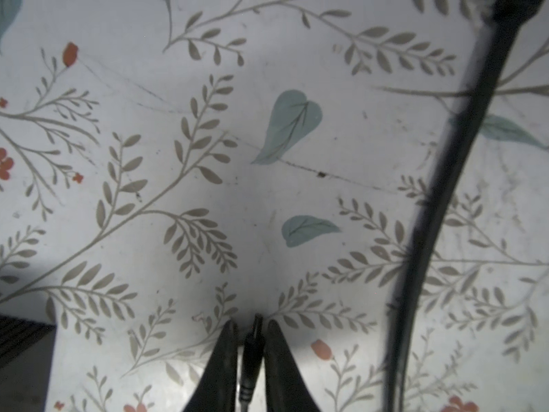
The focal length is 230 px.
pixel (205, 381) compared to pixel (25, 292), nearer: pixel (205, 381)
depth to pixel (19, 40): 7.9 centimetres
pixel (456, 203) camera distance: 10.0 centimetres
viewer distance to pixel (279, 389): 6.2 centimetres
